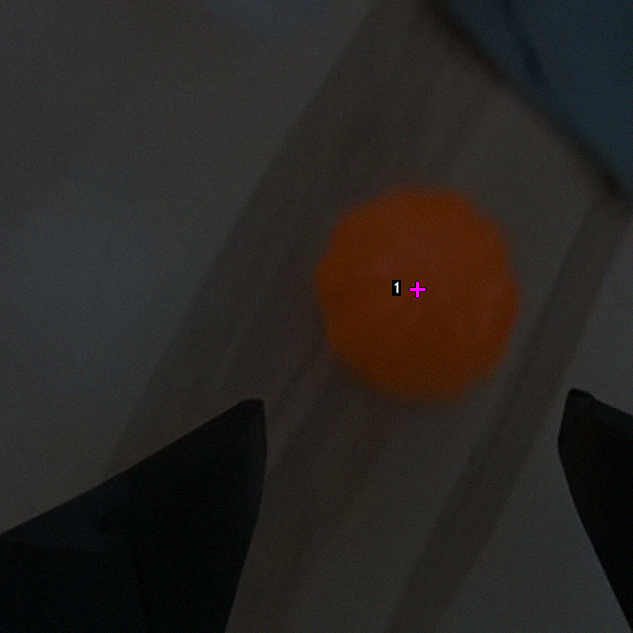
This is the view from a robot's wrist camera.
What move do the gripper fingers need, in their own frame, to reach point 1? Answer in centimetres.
0.3 cm right, 1.9 cm up and 2.7 cm forward
